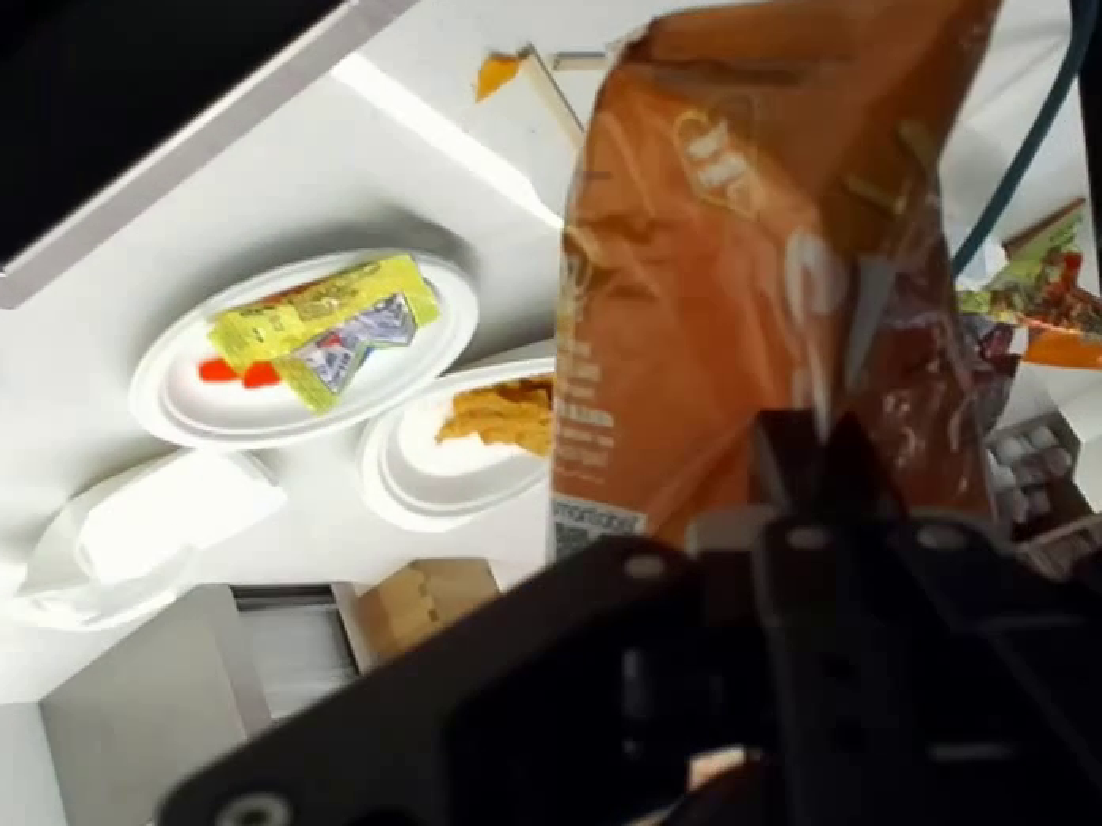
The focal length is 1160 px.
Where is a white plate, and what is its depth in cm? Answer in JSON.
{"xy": [227, 418], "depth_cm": 51.9}
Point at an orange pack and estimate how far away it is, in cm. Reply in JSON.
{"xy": [754, 255], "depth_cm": 15.9}
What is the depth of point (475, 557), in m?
0.894
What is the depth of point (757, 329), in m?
0.161
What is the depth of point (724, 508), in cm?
16.2
